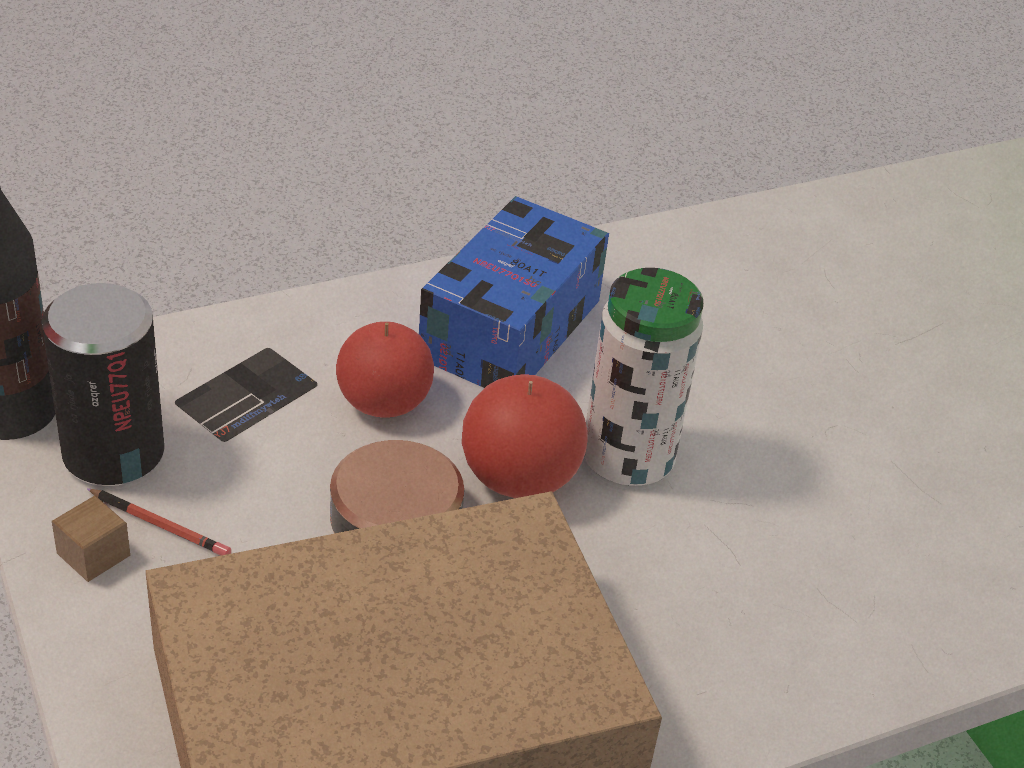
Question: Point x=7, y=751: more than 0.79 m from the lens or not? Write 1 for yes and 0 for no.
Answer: 1

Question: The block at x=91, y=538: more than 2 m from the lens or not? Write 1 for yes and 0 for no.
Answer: 0

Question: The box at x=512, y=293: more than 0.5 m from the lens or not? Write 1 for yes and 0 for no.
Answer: 1

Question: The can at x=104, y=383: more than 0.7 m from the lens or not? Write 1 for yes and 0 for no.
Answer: 1

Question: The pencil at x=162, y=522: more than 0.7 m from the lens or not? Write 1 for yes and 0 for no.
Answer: 1

